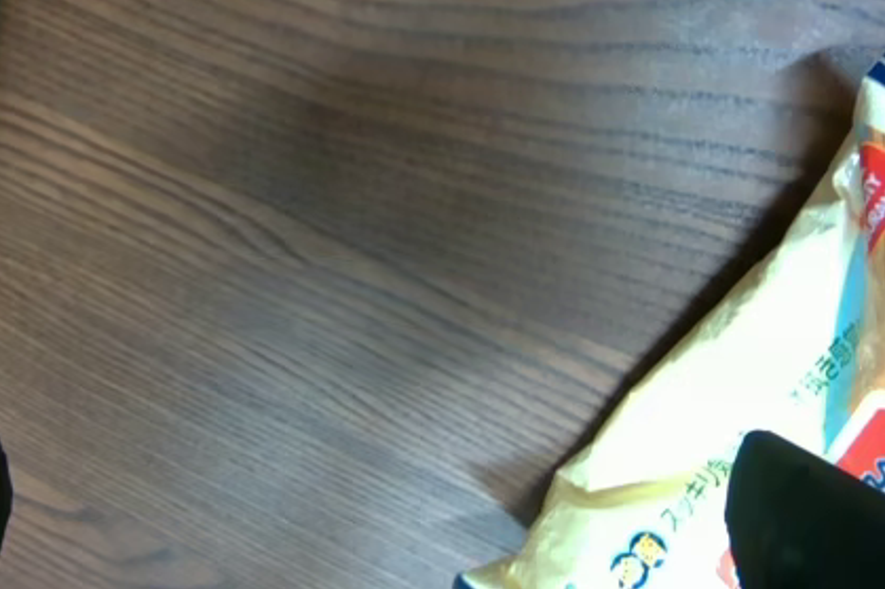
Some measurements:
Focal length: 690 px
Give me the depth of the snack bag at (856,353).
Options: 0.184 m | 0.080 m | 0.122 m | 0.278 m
0.184 m

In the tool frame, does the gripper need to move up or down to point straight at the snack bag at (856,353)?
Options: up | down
down

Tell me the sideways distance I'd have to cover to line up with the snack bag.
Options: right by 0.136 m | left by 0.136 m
right by 0.136 m

